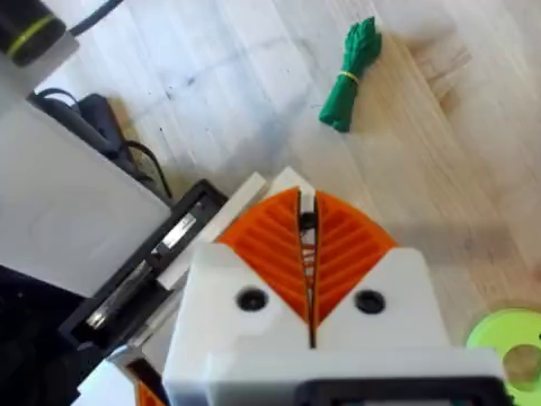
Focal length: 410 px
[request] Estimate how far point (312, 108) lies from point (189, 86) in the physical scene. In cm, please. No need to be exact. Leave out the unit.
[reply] 13
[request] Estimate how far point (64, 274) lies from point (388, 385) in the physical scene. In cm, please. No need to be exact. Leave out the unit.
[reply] 15
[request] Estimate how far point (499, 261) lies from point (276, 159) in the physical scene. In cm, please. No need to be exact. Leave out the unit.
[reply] 22
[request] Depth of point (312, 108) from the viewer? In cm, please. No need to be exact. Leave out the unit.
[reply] 39
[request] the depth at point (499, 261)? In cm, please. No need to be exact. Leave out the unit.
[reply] 35
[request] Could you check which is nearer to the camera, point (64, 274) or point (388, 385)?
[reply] point (388, 385)
